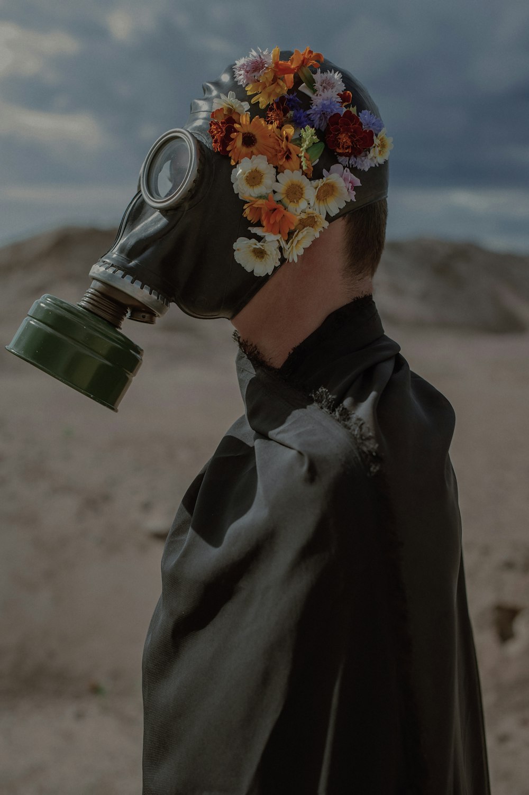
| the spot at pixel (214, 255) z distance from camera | 86.7 centimetres |
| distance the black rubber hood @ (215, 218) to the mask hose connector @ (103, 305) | 12.7 centimetres |
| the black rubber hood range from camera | 86.1 centimetres |
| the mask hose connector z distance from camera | 90.0 centimetres |
